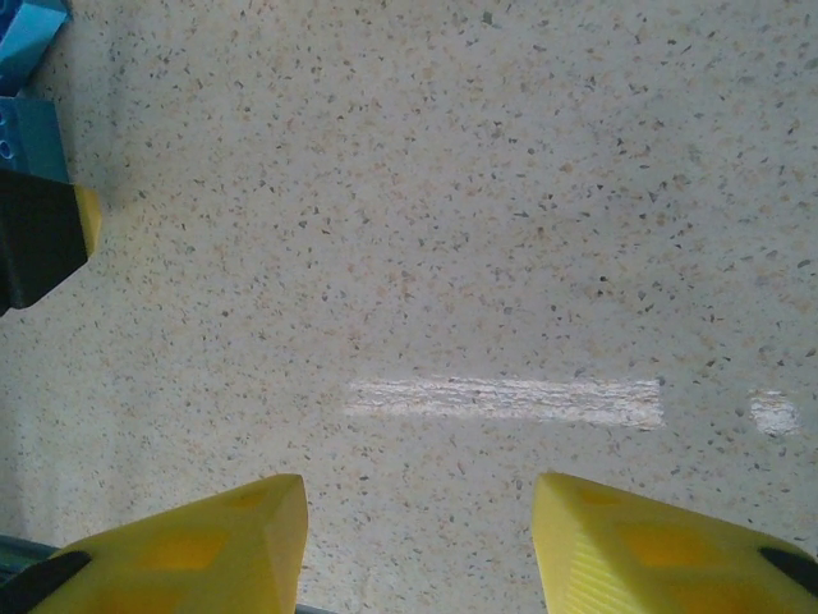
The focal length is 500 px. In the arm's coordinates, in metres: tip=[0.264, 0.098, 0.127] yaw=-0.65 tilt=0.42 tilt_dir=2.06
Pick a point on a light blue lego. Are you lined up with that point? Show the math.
Light blue lego: pixel (30, 22)
Where the gripper would land: (527, 319)
Gap right in the image ≈ -0.228 m
Gap up in the image ≈ 0.125 m
Image right, in the arm's axes = (cos(yaw), sin(yaw)) = (cos(-0.65), sin(-0.65)) = (0.796, -0.605)
Image up, in the arm's axes = (-sin(yaw), cos(yaw)) = (0.605, 0.796)
Move = gap right * image right + gap up * image up = -0.228 * (0.796, -0.605) + 0.125 * (0.605, 0.796) = (-0.106, 0.237) m
New position = tip + move = (0.264, 0.098) + (-0.106, 0.237) = (0.158, 0.335) m
Length of the move = sqrt((-0.106)^2 + 0.237^2) = 0.260 m
Lined up (within 0.02 m)? 0.260 >= 0.02, so no
